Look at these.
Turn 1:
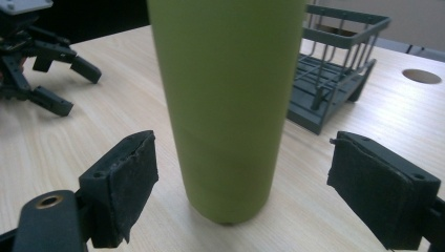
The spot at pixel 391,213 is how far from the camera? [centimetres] 6.8 centimeters
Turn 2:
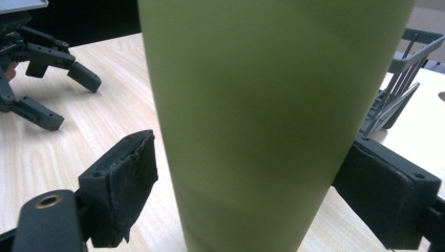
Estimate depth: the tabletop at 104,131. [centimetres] 25.1 centimeters
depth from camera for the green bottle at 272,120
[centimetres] 4.4 centimeters
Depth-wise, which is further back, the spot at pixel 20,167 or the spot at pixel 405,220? The spot at pixel 20,167
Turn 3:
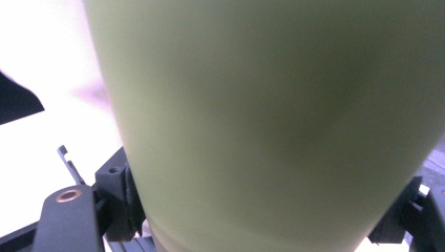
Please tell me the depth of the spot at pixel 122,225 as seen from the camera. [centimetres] 7.3 centimeters
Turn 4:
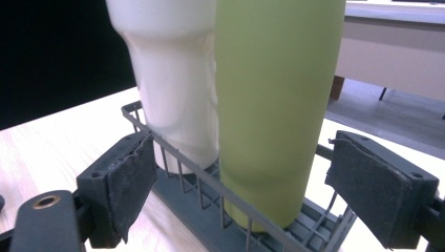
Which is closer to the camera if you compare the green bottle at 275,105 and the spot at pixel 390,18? The green bottle at 275,105
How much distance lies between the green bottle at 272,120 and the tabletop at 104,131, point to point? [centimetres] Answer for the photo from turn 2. 25.0 centimeters
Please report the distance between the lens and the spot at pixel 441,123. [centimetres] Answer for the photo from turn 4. 161.6 centimeters
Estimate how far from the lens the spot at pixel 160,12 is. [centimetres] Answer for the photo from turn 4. 14.6 centimeters
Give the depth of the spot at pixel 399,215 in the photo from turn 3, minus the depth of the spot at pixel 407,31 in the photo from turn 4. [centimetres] -109.0 centimeters
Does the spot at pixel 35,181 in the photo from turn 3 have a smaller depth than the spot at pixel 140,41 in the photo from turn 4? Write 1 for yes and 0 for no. 0
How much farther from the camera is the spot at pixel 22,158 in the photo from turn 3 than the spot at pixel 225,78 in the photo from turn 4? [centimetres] 19.1 centimeters
